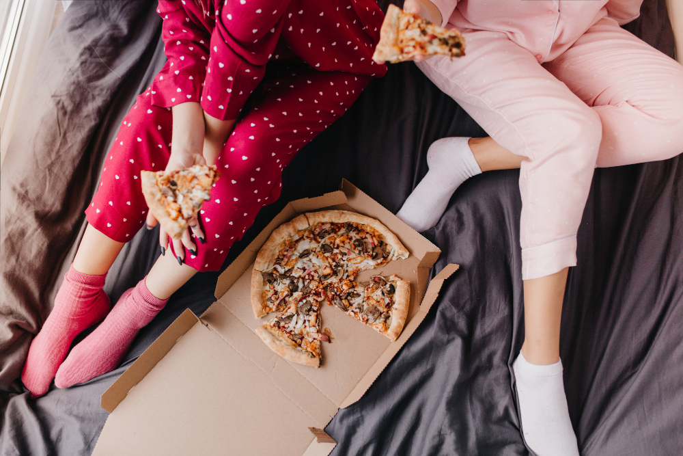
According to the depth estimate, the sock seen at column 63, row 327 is 88.2 cm from the camera.
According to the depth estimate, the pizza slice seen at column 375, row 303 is 90.4 cm from the camera.
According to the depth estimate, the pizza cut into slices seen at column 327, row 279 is 93.0 cm from the camera.
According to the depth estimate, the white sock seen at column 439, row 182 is 93.2 cm from the camera.
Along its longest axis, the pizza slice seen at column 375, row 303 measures 15.1 cm.
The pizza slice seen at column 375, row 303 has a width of 9.5 cm.
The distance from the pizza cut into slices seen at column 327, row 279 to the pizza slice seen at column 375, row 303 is 10.1 cm.
